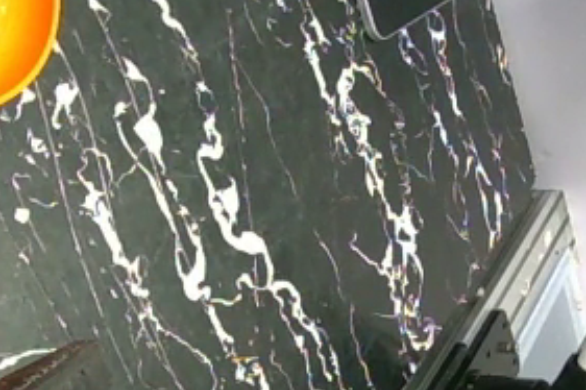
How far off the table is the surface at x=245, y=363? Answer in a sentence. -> It's 0.0cm up.
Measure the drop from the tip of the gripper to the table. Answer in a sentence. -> The tips are 21.0cm up.
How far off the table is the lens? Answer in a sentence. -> It's 29.5cm up.
